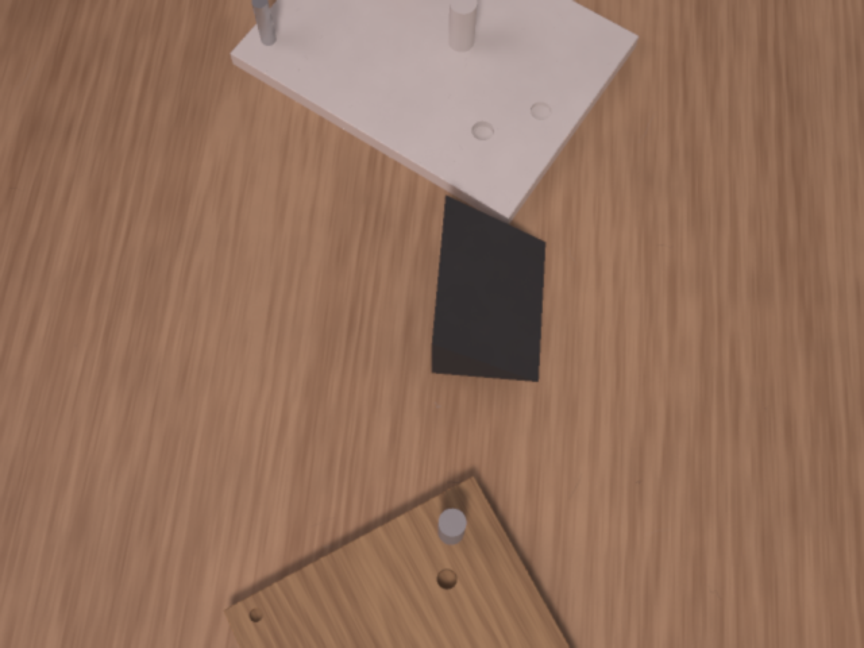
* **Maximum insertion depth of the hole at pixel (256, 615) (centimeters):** 0.4
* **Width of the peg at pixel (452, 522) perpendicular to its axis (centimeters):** 1.2
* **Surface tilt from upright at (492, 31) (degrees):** 90
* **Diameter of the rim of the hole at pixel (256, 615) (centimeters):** 0.6
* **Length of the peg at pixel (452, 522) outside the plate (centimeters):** 2.4
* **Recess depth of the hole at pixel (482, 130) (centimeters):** 0.5
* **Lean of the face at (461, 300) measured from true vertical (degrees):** 51
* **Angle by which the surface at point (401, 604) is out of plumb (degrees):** 90
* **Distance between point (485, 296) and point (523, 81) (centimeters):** 13.8
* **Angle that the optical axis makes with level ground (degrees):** 69
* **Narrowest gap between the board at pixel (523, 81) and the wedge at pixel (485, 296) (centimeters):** 0.7
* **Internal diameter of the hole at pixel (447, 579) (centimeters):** 0.9
